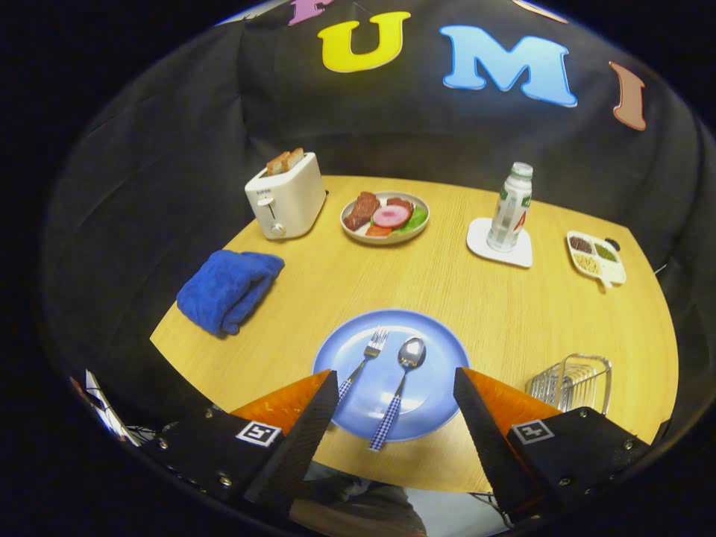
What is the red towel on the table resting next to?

The towel is blue, not red; it's near the toaster.

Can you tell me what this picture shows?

A gripper reaches toward a wooden table set with a blue plate holding a fork and spoon, along with a toaster, a plate of food, a bottle, a folded cloth, a small divided dish and a wire holder, with colourful letters on a black backdrop behind.

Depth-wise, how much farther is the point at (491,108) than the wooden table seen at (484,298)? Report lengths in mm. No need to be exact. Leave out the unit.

67

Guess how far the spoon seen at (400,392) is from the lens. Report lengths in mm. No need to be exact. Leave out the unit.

264

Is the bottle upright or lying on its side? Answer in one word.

Upright

